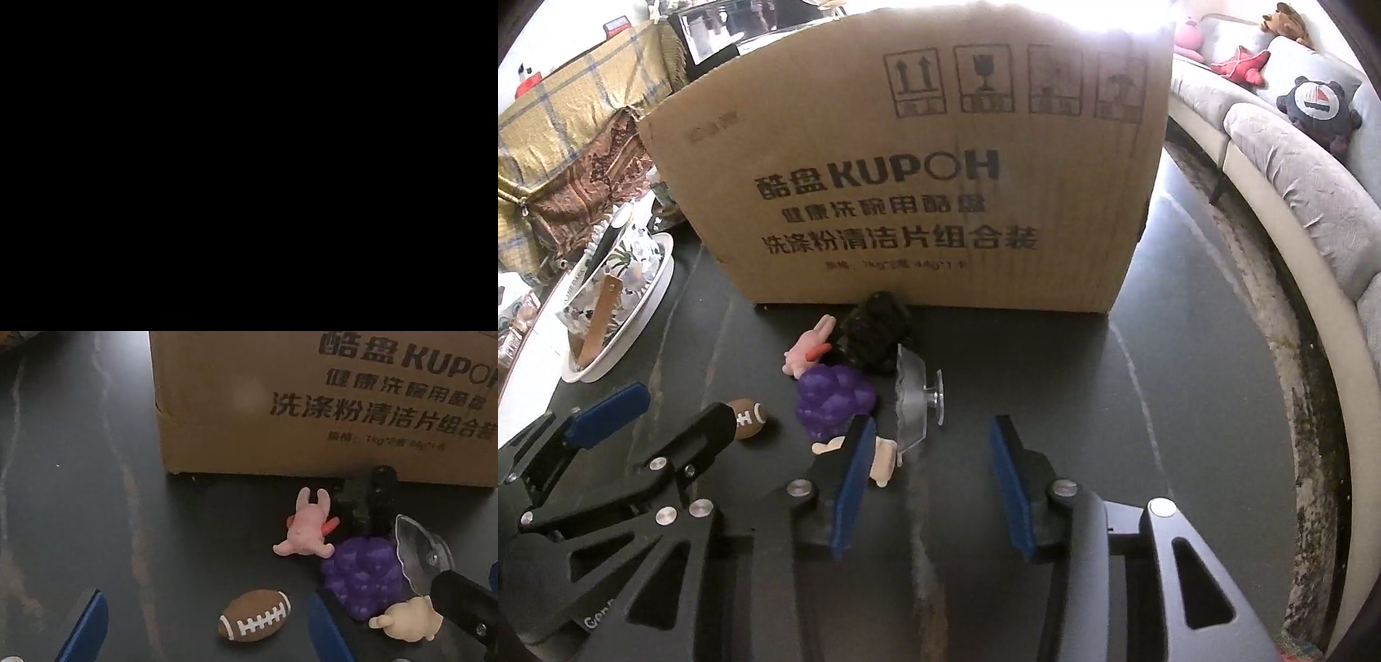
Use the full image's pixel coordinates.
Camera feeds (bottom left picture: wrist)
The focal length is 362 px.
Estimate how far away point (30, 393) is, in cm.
26.1
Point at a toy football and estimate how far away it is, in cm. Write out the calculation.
Pixel: (256, 615)
Endpoints: (220, 616), (289, 616)
Apparent span = 289 - 220 = 69 px
Physical span ≈ 2.8 cm
Distance from the camera = focal length × physical span / apparent span = 362 × 2.8 / 69 = 14.7 cm
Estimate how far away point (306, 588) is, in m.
0.161
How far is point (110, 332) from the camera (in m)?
0.320
